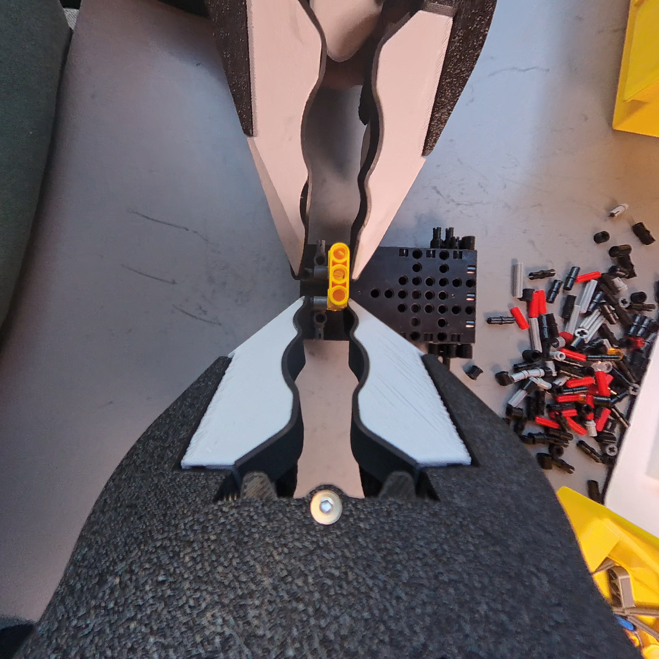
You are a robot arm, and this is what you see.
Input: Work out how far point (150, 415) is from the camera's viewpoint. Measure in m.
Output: Roughly 0.183 m from the viewpoint.
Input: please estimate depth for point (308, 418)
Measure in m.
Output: Around 0.185 m.
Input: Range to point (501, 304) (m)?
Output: About 0.189 m from the camera.
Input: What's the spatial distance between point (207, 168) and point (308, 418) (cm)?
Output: Looks like 18.2 cm.
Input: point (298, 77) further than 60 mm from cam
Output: yes
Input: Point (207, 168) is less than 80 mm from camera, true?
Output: no
